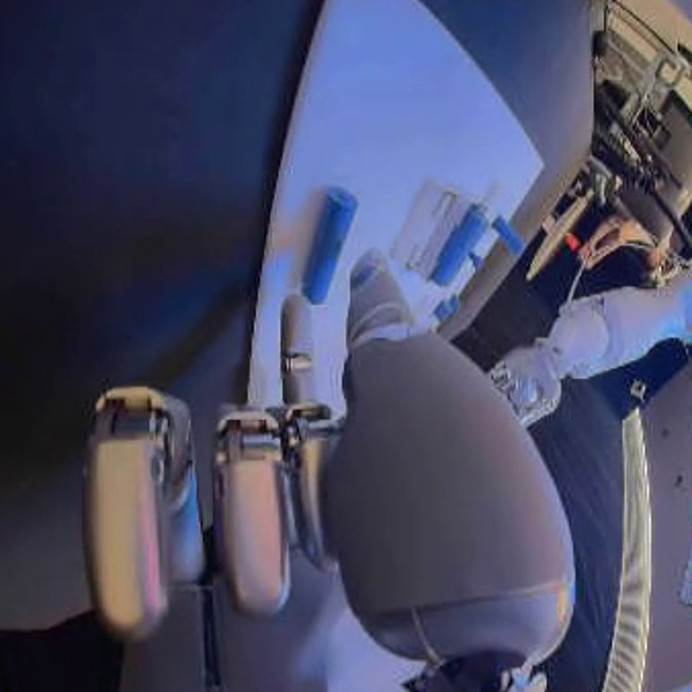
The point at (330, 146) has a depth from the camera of 0.111 metres.
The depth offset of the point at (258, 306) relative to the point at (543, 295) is -1.508 metres.
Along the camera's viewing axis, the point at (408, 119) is 0.126 metres out.
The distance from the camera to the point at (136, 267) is 0.085 metres.
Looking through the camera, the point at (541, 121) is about 0.219 metres away.
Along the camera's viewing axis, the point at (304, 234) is 0.135 metres out.
